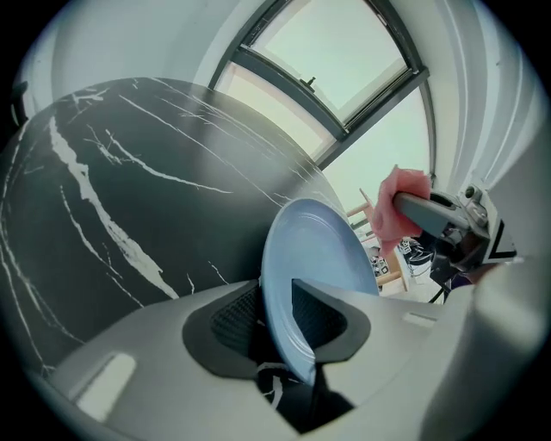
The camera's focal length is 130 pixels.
Going by depth from the camera, is the spot at (349, 259) the nearer one relative to the spot at (333, 114)?
Answer: yes
Could you estimate how far the spot at (335, 268) is from the camera? Measure in inches. Just the number.
Answer: 7.3
Estimate how far the spot at (275, 212) lies from the spot at (335, 268) in the physical scene. Measure in inches. Just the number.
Answer: 5.0
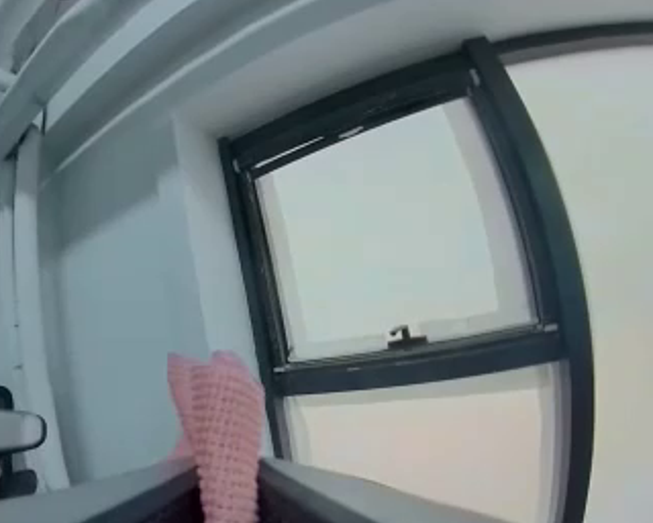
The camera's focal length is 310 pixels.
Going by depth from the camera, is the spot at (488, 150) the nearer one relative to the spot at (164, 395)?
Answer: no
Could you estimate how far the spot at (49, 107) is from the camera? Measure in inches. Just the number.
Answer: 34.3
Estimate how far the spot at (164, 395) lies from the spot at (49, 107) in the physical scene. Measure in inches. Just the number.
Answer: 49.0
